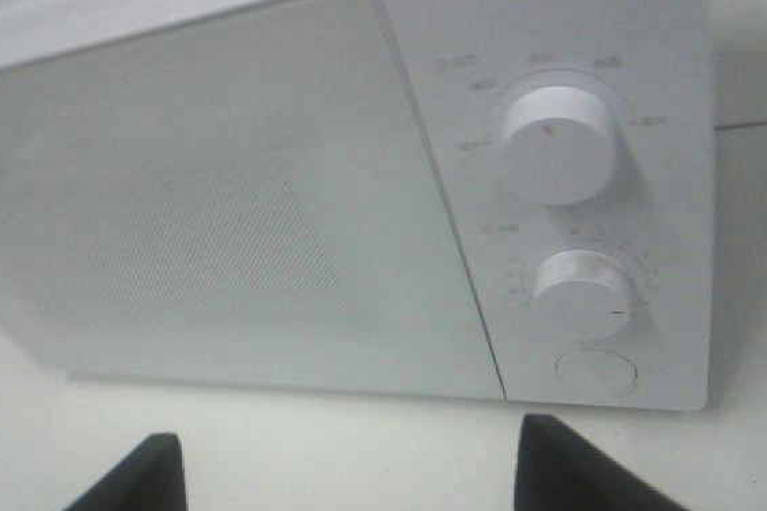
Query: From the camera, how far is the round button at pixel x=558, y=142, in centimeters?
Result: 21.7 cm
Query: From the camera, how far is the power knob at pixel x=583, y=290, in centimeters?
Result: 26.0 cm
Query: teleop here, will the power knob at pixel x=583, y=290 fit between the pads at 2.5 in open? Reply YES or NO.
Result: YES
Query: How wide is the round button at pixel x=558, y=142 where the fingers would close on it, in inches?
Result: 1.4 in
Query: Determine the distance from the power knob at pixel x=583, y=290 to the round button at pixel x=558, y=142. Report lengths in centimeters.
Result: 6.8 cm
